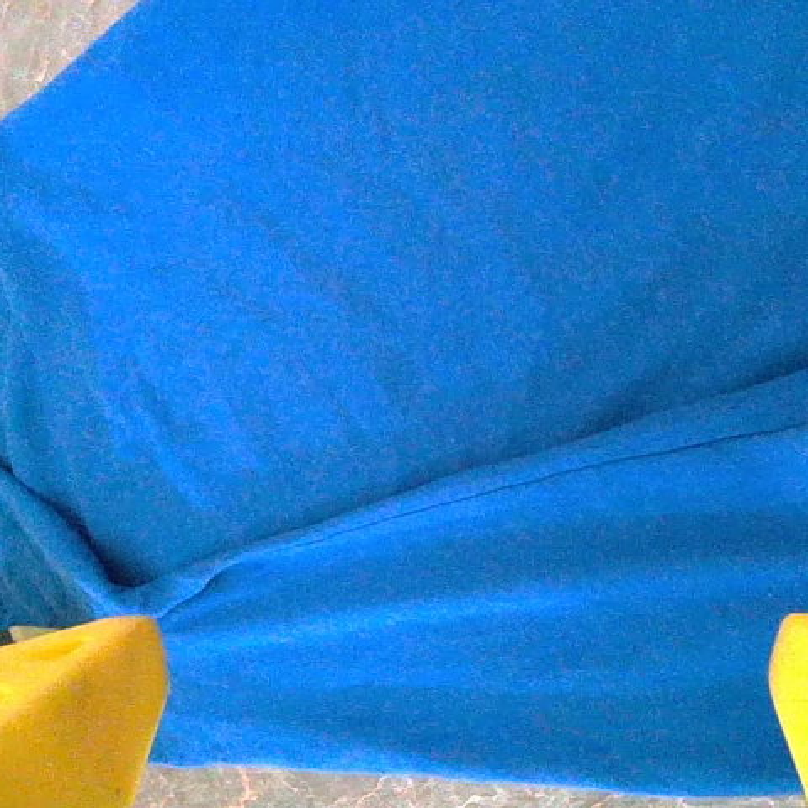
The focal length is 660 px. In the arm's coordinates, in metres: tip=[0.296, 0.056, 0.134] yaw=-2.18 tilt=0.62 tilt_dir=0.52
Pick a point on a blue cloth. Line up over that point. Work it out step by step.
Blue cloth: pixel (475, 357)
Going straight down, the gripper lands at: (684, 455)
Offset right in the picture ≈ -0.069 m
Offset up in the picture ≈ 0.022 m
Picture right, in the arm's axes = (cos(yaw), sin(yaw)) = (cos(-2.18), sin(-2.18)) = (-0.572, -0.820)
Picture up, in the arm's axes = (-sin(yaw), cos(yaw)) = (0.820, -0.572)
Move = offset right × picture right + offset up × picture up = -0.069 × (-0.572, -0.820) + 0.022 × (0.820, -0.572) = (0.058, 0.044) m
Goal = tip + move = (0.296, 0.056) + (0.058, 0.044) = (0.354, 0.100) m
Distance to move = √(0.058² + 0.044²) = 0.073 m
Lined up already (within 0.02 m)? 0.073 ≥ 0.02, so no
